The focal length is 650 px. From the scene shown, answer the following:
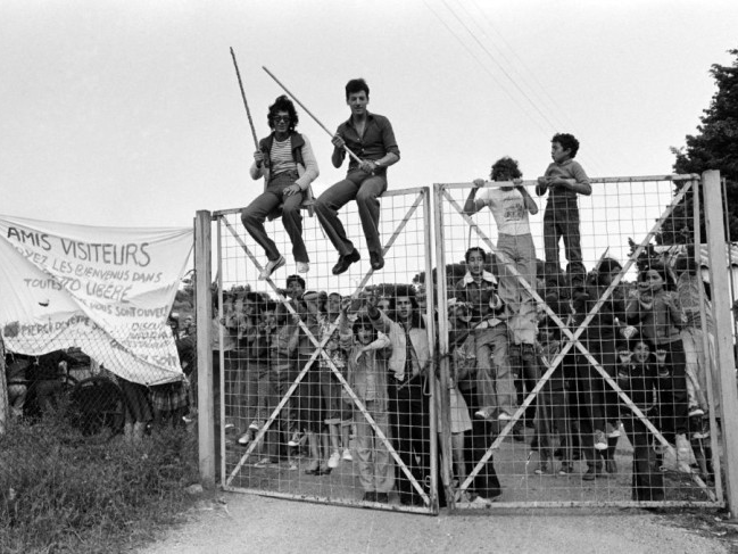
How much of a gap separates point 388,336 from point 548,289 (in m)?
1.44

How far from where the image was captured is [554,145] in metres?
6.26

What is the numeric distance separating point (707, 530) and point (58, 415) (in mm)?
6228

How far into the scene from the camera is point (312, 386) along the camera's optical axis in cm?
640

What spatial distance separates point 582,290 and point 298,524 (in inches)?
119

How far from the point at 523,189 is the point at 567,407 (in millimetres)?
2099

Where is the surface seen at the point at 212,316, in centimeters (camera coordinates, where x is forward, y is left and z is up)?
(641, 155, -39)

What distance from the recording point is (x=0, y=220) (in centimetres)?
740

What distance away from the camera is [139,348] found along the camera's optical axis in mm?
6797

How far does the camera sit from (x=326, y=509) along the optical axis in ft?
18.3

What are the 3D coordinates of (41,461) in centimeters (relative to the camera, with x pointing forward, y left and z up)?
(575, 292, -164)

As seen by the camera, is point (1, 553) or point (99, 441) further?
point (99, 441)

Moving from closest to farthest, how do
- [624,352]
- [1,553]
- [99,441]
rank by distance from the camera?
[1,553]
[624,352]
[99,441]

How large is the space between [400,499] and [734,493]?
2.67 meters

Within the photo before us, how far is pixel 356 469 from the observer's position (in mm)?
6647

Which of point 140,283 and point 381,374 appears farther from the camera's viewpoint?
point 140,283

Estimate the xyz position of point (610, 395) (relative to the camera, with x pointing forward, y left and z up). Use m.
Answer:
(5.82, -2.14, -1.05)

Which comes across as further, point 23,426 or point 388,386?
point 23,426

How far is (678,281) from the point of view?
569cm

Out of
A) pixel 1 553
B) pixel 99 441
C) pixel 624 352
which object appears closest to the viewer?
pixel 1 553

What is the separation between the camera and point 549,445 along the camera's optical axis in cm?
609

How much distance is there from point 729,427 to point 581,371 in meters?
1.19

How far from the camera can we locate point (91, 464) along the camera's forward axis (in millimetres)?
5849
